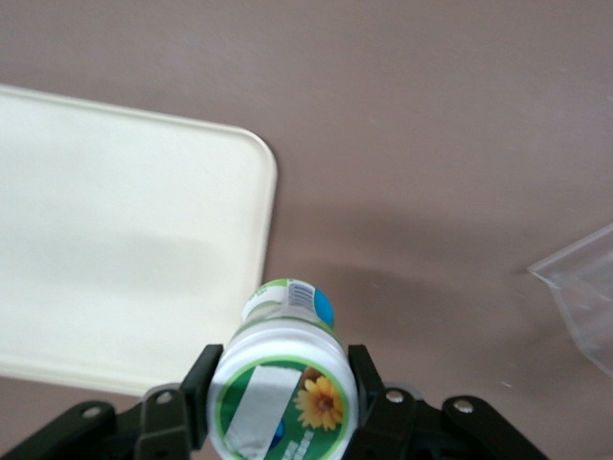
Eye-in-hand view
The camera sees the green gum at (283, 387) at a depth of thirteen centimetres.
The distance between the lens and the point at (115, 267) is thirty-four centimetres.
Measured in 3D, the distance from the green gum at (283, 387) to the point at (383, 321) is twenty-four centimetres.
The point at (320, 270) has a depth from the camera of thirty-four centimetres.
